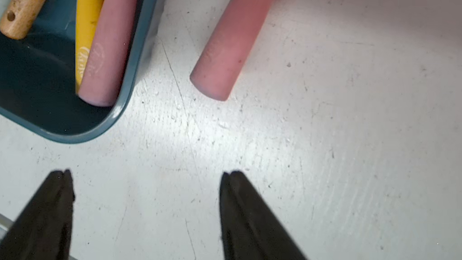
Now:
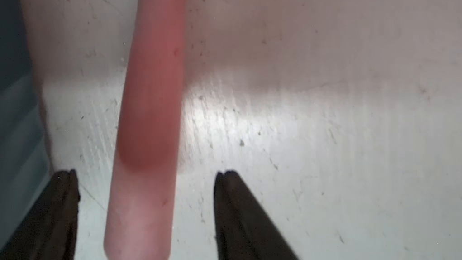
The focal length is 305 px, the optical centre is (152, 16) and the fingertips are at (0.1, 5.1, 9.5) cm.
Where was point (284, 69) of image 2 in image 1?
[336, 24]
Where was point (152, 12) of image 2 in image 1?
out of view
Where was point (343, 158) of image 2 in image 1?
[354, 98]
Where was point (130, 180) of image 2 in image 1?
[226, 38]
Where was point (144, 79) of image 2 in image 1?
out of view
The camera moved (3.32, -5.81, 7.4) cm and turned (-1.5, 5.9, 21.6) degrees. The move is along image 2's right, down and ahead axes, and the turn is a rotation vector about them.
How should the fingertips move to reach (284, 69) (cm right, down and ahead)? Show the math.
In image 1: (336, 24)
Lens distortion: small
Without the rotation = (336, 24) rotated by (1.5, -5.9, -21.6) degrees = (286, -43)
Disparity in y = -43 - 69 = -112 px
Pixels from centre = -43 - 16 = -59 px
Depth = (focal length × move down - pixels from centre × move ahead) / disparity = (305 × (-5.81) - (-59) × 7.4) / (-112) = (-1772.05 - (-436.6)) / (-112) = -1335.45 / (-112) = 11.9 cm
Right of the camera = (x - centre x) × depth / focal length = (284 - 152) × 11.9 / 305 = 5.2 cm
Down from the camera = (y - centre y) × depth / focal length = (69 - 16) × 11.9 / 305 = 2.1 cm
From the fingertips = (right, down, depth) - fingertips = (5.2, 2.1, 11.9) - (0.1, 5.1, 9.5) = (5.1, -3.0, 2.4) cm
Between the fingers? no
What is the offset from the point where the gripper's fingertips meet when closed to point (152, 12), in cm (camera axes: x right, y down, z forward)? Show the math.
In image 1: out of view, so can't triangulate
Depth ≈ 10.7 cm
Right of the camera = (x - centre x) × depth / focal length = (152 - 152) × 10.7 / 305 = 0.0 cm
Down from the camera = (y - centre y) × depth / focal length = (12 - 16) × 10.7 / 305 = -0.1 cm
From the fingertips = (right, down, depth) - fingertips = (0.0, -0.1, 10.7) - (0.1, 5.1, 9.5) = (-0.1, -5.2, 1.2) cm
Between the fingers? no
